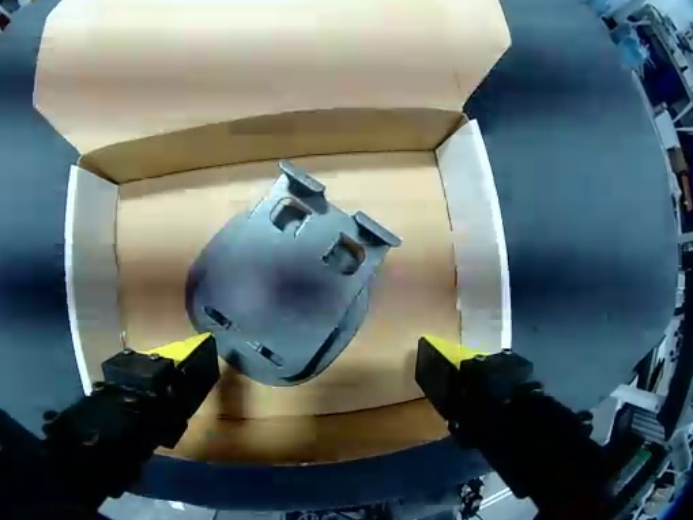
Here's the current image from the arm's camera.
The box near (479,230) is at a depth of 117 millimetres.
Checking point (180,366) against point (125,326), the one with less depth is point (180,366).
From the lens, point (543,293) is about 156 millimetres away.
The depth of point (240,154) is 125 millimetres.
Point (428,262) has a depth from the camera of 142 millimetres.
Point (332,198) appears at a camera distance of 137 millimetres.
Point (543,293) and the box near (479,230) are 89 millimetres apart.
